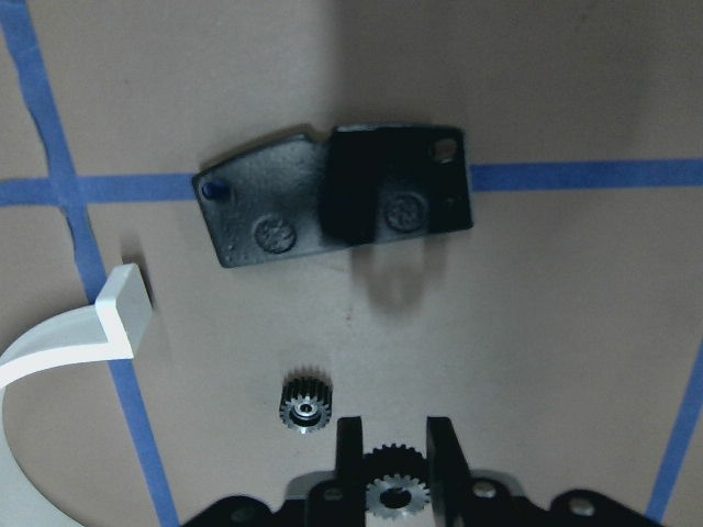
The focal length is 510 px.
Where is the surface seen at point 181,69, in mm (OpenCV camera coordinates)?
(-53, -60, 155)

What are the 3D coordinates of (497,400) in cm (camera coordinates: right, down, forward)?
(6.1, 5.8, 21.8)

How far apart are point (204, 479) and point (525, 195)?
0.189 meters

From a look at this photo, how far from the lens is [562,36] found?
0.153m

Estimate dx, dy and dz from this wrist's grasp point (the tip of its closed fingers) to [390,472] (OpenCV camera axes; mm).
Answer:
(-2, 3, -11)

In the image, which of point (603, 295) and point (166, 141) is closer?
point (166, 141)

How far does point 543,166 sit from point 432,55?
0.053 metres

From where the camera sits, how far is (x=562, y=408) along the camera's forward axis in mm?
221

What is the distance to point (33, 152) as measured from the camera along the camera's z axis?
16.6 centimetres

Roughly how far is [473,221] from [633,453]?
0.476 feet

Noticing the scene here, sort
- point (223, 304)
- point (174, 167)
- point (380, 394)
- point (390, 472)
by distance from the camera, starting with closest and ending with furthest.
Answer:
point (390, 472)
point (174, 167)
point (223, 304)
point (380, 394)

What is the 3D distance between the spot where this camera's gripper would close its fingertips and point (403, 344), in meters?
0.051

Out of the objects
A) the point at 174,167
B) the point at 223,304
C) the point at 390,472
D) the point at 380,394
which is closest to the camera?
the point at 390,472

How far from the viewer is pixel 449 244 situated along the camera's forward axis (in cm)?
18.4

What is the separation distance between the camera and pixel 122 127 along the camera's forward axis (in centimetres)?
16.3

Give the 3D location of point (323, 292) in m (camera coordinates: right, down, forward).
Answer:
(-0.012, 0.010, 0.192)

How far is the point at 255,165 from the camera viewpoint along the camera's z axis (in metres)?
0.161

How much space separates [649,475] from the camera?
241 millimetres

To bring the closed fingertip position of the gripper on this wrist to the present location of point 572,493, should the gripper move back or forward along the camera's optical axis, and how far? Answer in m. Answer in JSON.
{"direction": "back", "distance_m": 0.053}

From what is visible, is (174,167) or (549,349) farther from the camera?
(549,349)

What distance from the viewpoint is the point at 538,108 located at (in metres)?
0.162

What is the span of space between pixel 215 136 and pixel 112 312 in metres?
0.066

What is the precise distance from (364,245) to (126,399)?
12.2 cm

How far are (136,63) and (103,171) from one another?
3.8 cm

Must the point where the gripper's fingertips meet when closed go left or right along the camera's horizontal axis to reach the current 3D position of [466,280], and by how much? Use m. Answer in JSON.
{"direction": "right", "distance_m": 0.029}

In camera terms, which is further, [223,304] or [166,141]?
[223,304]

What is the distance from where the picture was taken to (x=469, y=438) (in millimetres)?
228
